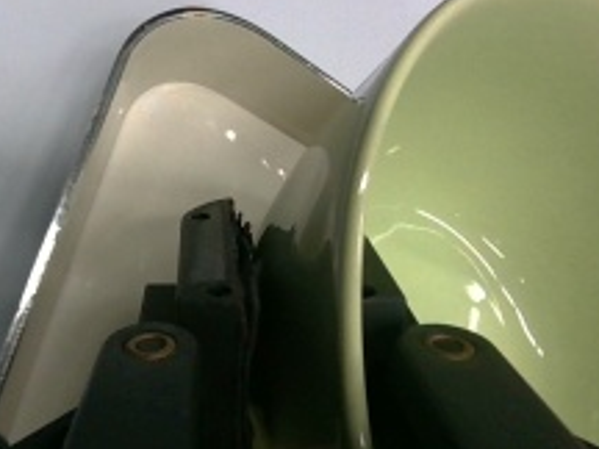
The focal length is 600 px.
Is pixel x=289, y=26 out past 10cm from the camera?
yes
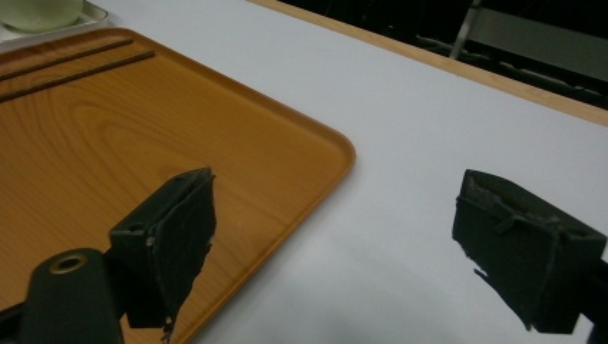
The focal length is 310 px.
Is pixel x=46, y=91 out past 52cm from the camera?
no
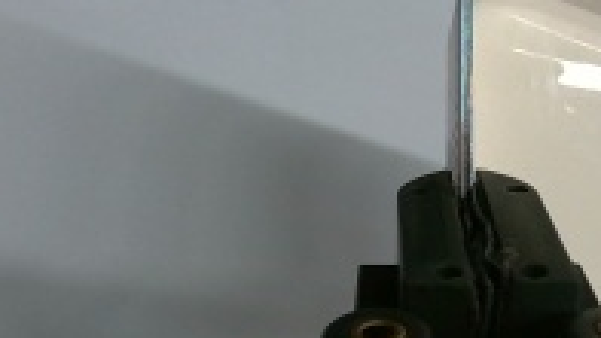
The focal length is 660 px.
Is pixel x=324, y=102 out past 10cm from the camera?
yes
